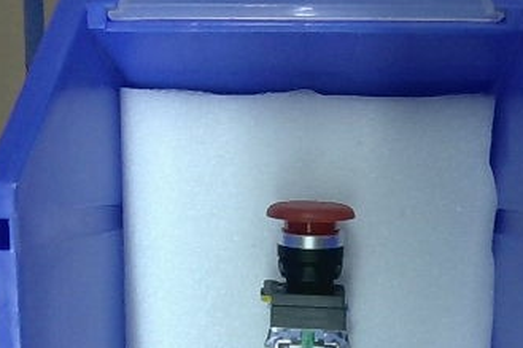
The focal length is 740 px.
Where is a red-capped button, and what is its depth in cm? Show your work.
Location: (306, 218)
Opposite edges: (274, 217), (352, 217)
Size in pixels = 352 - 274 = 78 px
True size ~ 3.3 cm
Distance = focal length * true size / size in pixels = 740 * 3.3 / 78 = 31.3 cm
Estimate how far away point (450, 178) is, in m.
0.336
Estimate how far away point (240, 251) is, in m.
0.343
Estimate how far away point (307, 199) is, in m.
0.340
